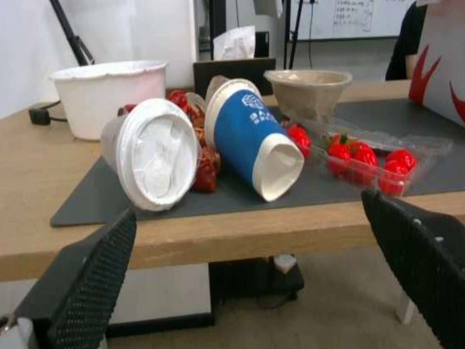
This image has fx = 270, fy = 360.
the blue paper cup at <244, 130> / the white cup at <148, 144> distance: 10.2 centimetres
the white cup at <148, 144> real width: 7.9 centimetres
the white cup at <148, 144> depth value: 25.0 centimetres
